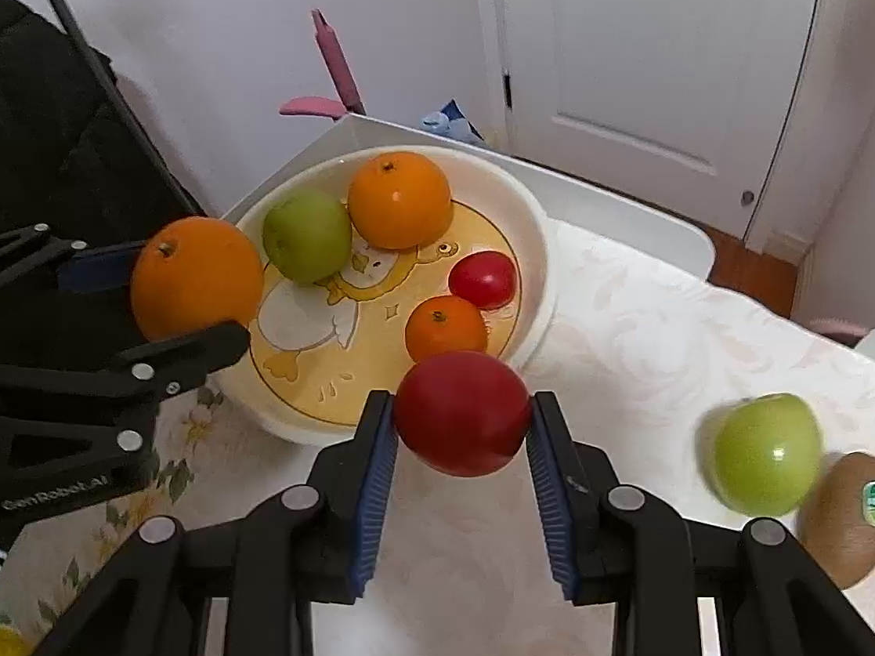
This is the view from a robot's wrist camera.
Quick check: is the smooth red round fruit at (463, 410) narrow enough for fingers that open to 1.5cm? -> no
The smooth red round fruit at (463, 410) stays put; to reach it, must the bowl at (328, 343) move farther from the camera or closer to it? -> closer
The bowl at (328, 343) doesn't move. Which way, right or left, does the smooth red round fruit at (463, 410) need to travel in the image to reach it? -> left
